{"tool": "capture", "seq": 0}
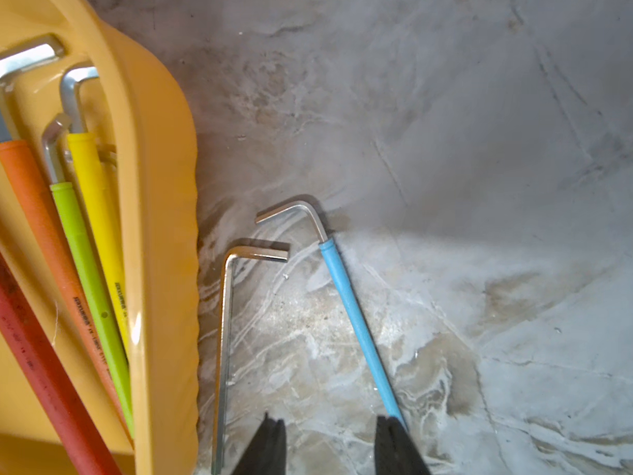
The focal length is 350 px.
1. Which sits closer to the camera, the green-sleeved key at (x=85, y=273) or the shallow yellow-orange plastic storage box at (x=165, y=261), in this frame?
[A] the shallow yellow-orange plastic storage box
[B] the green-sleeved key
[A]
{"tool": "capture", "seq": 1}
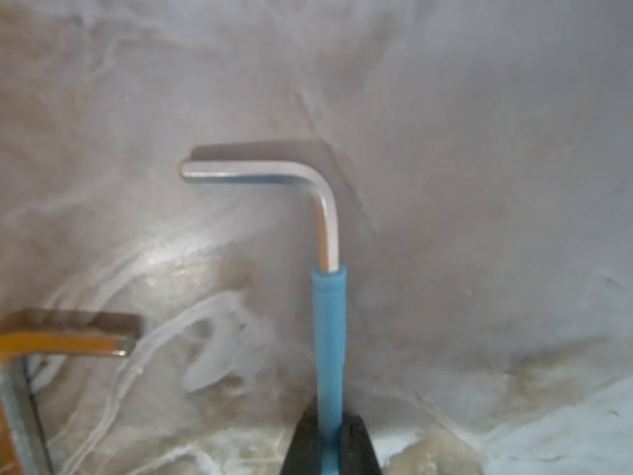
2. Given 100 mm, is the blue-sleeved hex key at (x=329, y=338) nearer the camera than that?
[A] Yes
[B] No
[A]
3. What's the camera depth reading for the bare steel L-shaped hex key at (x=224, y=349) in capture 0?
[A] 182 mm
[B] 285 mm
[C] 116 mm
[A]
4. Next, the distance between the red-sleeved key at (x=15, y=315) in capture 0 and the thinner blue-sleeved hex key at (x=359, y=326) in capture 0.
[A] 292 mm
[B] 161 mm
[B]
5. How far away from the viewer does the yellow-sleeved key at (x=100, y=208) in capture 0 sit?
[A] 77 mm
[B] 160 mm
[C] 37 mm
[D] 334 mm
[B]
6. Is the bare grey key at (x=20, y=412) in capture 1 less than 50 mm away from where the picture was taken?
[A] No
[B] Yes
[A]
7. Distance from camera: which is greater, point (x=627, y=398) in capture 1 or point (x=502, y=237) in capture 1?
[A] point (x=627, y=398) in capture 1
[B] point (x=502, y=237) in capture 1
[A]
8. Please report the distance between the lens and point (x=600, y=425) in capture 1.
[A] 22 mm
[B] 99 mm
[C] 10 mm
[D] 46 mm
[B]
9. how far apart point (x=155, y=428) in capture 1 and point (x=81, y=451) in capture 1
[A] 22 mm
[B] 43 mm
[A]
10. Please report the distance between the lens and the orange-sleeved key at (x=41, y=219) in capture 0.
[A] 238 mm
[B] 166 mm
[B]
